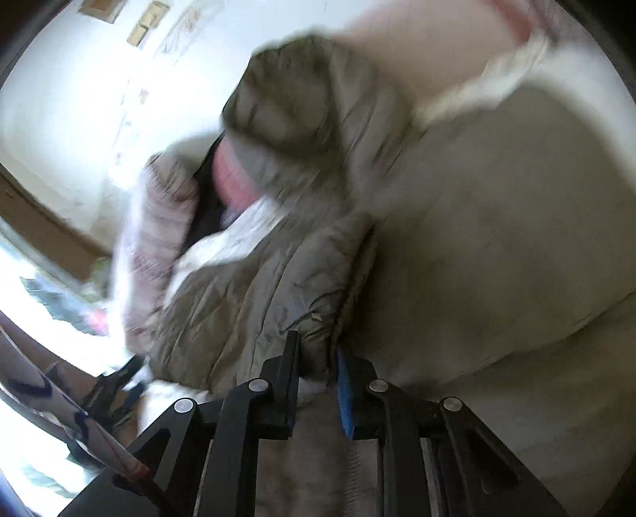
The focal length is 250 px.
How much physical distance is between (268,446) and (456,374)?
15.0 centimetres

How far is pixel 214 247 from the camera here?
0.553 meters

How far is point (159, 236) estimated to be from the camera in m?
0.562

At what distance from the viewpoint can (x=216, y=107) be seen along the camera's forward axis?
56.7 cm

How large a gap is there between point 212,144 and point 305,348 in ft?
2.378

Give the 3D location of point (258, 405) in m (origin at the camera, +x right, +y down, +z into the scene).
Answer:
(-0.019, 0.043, 0.071)

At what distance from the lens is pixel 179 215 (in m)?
0.563

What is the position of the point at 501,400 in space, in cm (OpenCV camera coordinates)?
(8.7, 5.8, 7.7)

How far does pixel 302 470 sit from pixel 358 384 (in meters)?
0.108

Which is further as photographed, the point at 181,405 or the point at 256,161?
the point at 256,161

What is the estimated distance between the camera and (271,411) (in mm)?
70

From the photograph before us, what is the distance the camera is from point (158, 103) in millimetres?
521

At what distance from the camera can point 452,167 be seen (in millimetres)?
166

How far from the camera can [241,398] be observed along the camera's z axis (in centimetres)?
6.9

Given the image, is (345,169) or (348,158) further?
(345,169)

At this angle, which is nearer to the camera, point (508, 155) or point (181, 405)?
point (181, 405)

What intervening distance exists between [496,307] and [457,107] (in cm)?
22.8

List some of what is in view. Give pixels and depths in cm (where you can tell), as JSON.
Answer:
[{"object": "hood", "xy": [302, 103], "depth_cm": 30.2}, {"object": "jacket", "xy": [278, 286]}]
